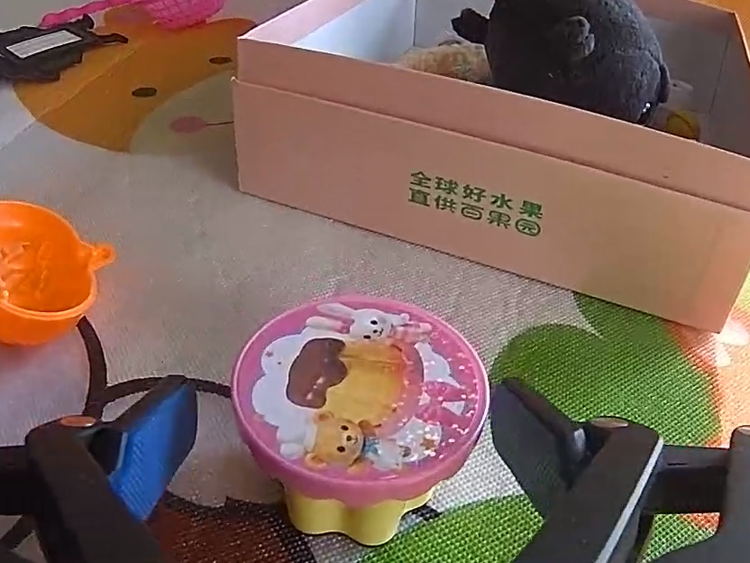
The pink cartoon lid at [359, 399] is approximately 5.1 cm in width.
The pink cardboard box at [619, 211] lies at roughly 20.6 cm from the camera.
